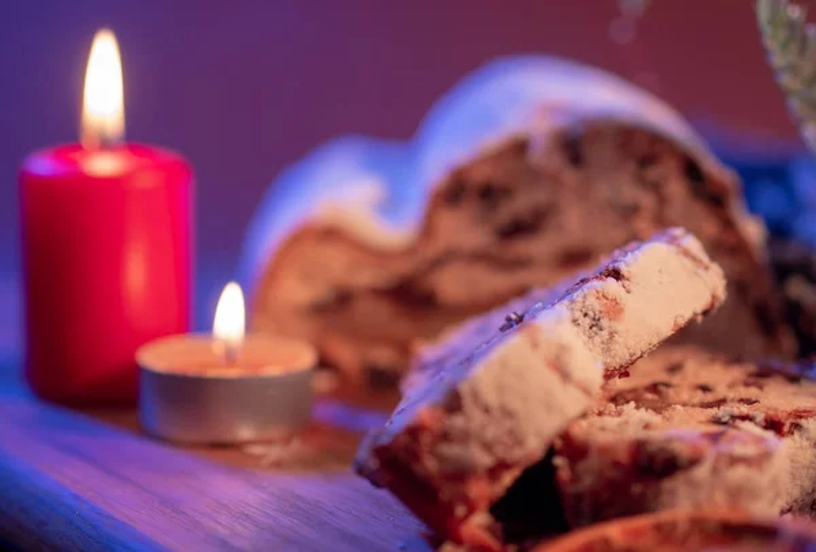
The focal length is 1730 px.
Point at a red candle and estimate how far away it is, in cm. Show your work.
Pixel: (102, 249)
Opposite edges: (89, 401), (110, 34)
Size in pixels = √((110 − 89)² + (401 − 34)²) = 368 px
Real size ≈ 8.6 cm
Distance from the camera = focal length × real size / size in pixels = 1730 × 8.6 / 368 = 40.4 cm
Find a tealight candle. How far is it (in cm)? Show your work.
Pixel: (225, 382)
Opposite edges: (140, 390), (312, 373)
Size in pixels = √((312 − 140)² + (390 − 373)²) = 173 px
Real size ≈ 3.8 cm
Distance from the camera = focal length × real size / size in pixels = 1730 × 3.8 / 173 = 38.0 cm
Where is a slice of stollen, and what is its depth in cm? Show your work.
Pixel: (529, 384)
Opposite edges: (393, 492), (698, 245)
Size in pixels = √((698 − 393)² + (492 − 245)²) = 392 px
Real size ≈ 6.9 cm
Distance from the camera = focal length × real size / size in pixels = 1730 × 6.9 / 392 = 30.5 cm
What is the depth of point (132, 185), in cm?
40.2
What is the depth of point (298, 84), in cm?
57.5
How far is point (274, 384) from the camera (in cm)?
38.2
